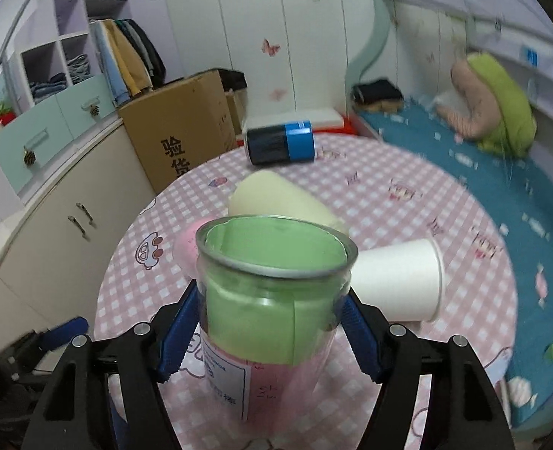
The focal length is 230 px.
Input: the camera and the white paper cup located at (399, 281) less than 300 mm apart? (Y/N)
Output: Y
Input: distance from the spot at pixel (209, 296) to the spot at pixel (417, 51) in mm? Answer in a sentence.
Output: The spot at pixel (209, 296) and the spot at pixel (417, 51) sit about 1963 mm from each other.
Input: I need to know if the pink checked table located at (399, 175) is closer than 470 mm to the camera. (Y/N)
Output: Y
